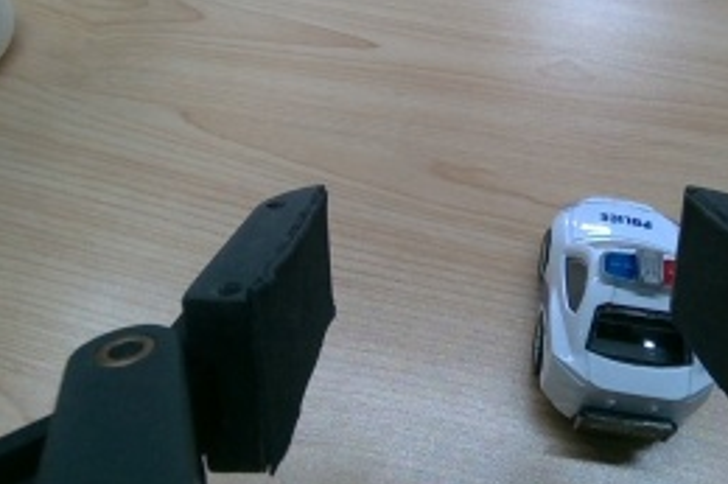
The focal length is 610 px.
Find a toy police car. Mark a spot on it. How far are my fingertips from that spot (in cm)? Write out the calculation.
Where the fingertips would meet: at (497, 230), depth ≈ 11.2 cm
Toy police car: at (625, 381), depth ≈ 13.4 cm
Forward = object depth − fingertip depth = 13.4 − 11.2 = 2.2 cm
Right of the fingertips ≈ 3.0 cm
Down from the fingertips ≈ 3.5 cm
Straight-line distance = √(forward² + right² + down²) = √(2.2² + 3.0² + 3.5²) = 5.1 cm
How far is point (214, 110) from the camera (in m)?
0.213
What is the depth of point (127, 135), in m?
0.206
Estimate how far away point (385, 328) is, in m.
0.169
